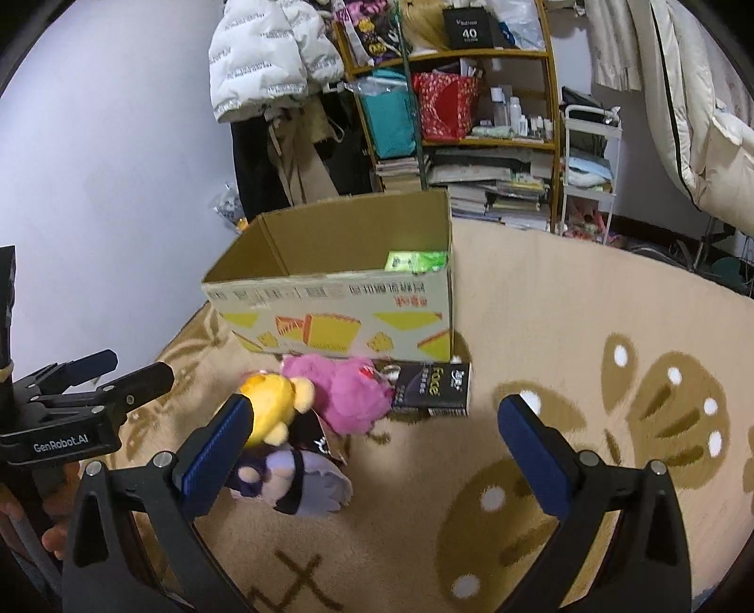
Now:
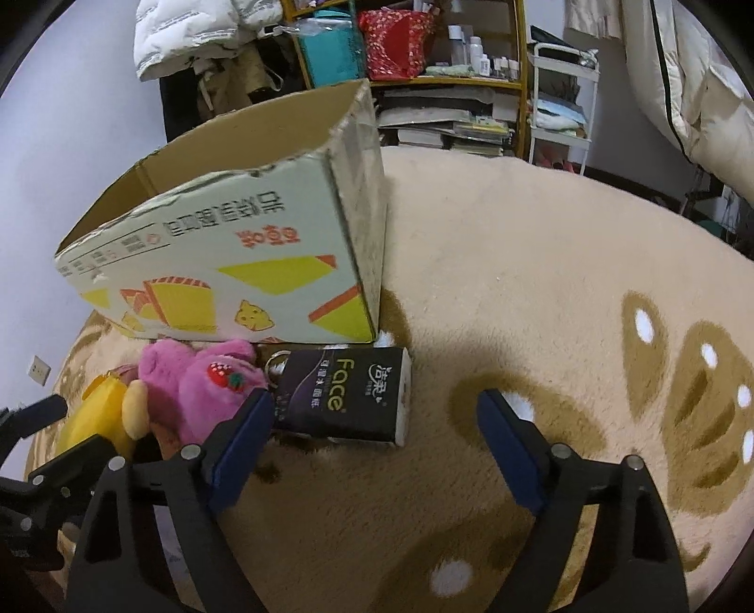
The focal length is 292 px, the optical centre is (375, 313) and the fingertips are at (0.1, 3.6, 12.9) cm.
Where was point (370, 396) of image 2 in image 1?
[453, 387]
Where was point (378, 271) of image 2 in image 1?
[452, 319]
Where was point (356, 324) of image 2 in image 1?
[442, 350]
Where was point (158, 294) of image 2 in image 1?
[314, 323]
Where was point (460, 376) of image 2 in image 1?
[499, 381]
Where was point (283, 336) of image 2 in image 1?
[395, 356]
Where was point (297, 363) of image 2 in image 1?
[407, 370]
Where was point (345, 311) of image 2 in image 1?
[438, 343]
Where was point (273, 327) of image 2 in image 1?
[392, 349]
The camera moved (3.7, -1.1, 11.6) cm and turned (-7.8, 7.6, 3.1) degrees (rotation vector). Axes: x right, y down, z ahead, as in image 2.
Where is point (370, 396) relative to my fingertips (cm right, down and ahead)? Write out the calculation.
Match in image 1: (453, 387)
Lens distortion: small
With the camera's turn undone = (453, 387) rotated by (7.8, -7.6, -3.1) degrees = (414, 341)
Shift in y = 341 − 396 = -55 px
Pixels from centre = 341 − 313 = 28 px
Depth = (focal length × move down − pixels from centre × move ahead) / shift = (292 × (-1.1) − 28 × 11.6) / (-55) = (-321.2 − 324.8) / (-55) = -646 / (-55) = 11.7 cm
Right of the camera = (x − centre x) × depth / focal length = (370 − 375) × 11.7 / 292 = -0.2 cm
Down from the camera = (y − centre y) × depth / focal length = (396 − 313) × 11.7 / 292 = 3.3 cm
Offset = (right, down, depth) − fingertips = (-0.2, 3.3, 11.7) − (0.1, 3.6, 12.9) = (-0.3, -0.3, -1.2) cm
If I closed now, would that point be between the fingertips? yes
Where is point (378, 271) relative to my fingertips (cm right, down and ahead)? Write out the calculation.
Match in image 1: (452, 319)
Lens distortion: too large to triangulate
Estimated depth ≈ 17.7 cm
Right of the camera = (x − centre x) × depth / focal length = (378 − 375) × 17.7 / 292 = 0.2 cm
Down from the camera = (y − centre y) × depth / focal length = (271 − 313) × 17.7 / 292 = -2.5 cm
Offset = (right, down, depth) − fingertips = (0.2, -2.5, 17.7) − (0.1, 3.6, 12.9) = (0.1, -6.1, 4.8) cm
If I closed now, would that point be between the fingertips? no
